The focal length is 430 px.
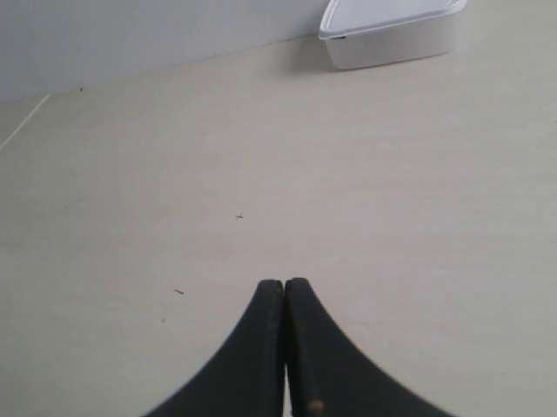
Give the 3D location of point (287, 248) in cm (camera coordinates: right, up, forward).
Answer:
(1.1, -5.8, 44.1)

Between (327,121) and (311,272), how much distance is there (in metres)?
0.225

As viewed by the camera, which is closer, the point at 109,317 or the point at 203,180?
the point at 109,317

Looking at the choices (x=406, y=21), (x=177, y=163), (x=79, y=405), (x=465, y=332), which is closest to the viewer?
(x=465, y=332)

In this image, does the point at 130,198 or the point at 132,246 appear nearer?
the point at 132,246

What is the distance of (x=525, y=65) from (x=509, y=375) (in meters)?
0.347

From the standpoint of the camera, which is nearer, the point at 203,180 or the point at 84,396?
the point at 84,396

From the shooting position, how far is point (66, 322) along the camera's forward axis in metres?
0.495

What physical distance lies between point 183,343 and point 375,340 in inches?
7.27

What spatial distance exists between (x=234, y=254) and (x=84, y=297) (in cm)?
19.6

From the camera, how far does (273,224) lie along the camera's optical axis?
1.548 feet

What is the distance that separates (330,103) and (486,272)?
12.21 inches

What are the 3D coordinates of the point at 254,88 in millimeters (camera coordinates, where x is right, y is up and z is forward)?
(-36, 166, 683)

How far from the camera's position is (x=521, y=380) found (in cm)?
28.9

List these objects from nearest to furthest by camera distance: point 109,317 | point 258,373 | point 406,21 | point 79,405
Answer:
point 258,373
point 79,405
point 109,317
point 406,21

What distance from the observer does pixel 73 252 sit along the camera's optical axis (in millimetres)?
579

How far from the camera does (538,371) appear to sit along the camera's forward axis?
0.288 metres

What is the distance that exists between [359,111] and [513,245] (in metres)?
0.255

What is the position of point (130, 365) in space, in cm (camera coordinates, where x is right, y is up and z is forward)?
(-14.3, -16.9, 42.1)

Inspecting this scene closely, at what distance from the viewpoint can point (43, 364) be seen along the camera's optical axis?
0.467 meters

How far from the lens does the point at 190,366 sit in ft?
1.294

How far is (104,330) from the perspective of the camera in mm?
465

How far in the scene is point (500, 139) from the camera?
42.8 centimetres
